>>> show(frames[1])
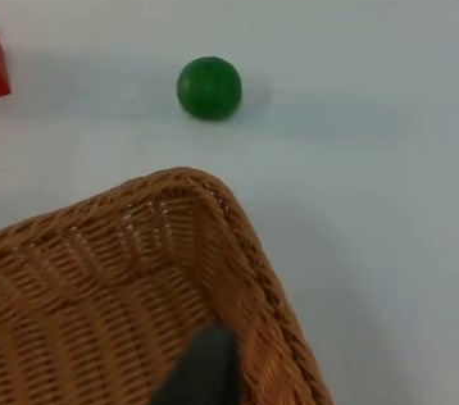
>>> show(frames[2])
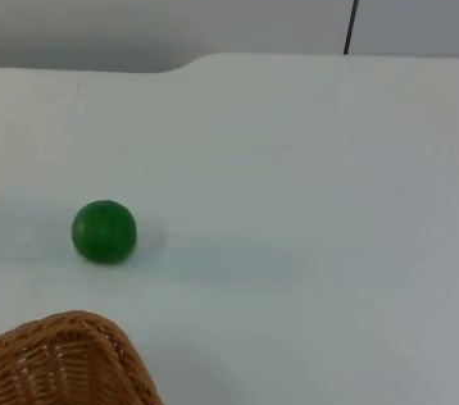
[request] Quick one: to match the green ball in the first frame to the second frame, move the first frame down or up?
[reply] Down.
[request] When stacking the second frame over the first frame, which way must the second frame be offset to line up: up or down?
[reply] Up.
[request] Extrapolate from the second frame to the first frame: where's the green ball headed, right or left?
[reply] Right.
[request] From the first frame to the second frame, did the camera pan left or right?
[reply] Right.
